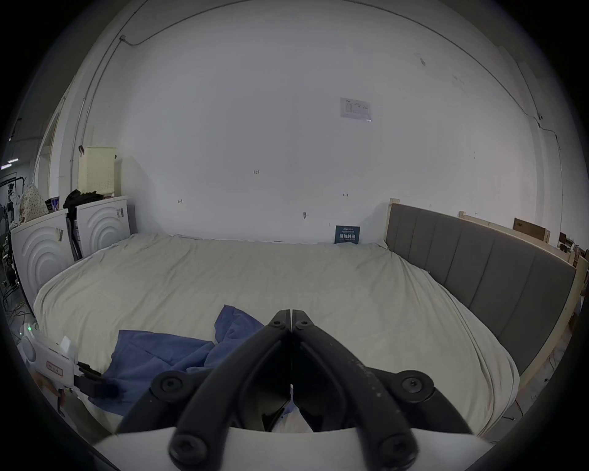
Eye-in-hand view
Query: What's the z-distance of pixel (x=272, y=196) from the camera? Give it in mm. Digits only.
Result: 1159
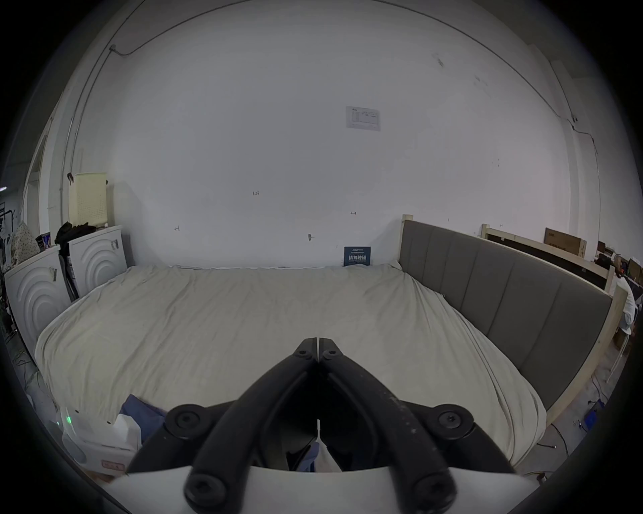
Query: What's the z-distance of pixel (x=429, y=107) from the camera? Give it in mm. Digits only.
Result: 962
